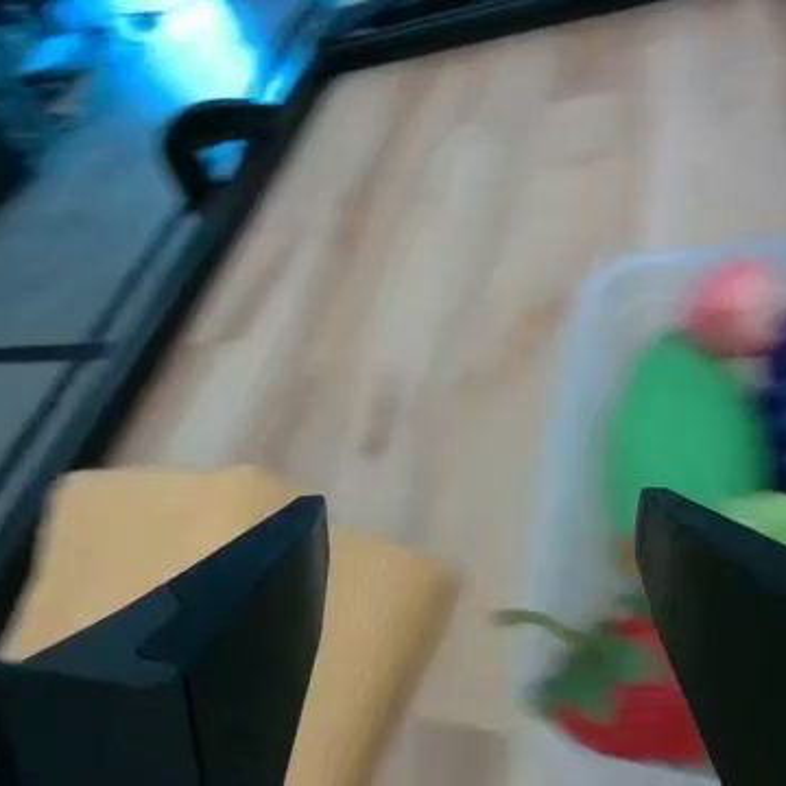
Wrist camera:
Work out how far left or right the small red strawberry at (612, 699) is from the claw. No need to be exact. right: 3 cm
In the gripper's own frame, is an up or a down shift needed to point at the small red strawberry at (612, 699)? down
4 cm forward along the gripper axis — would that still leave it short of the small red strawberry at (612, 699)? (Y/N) N
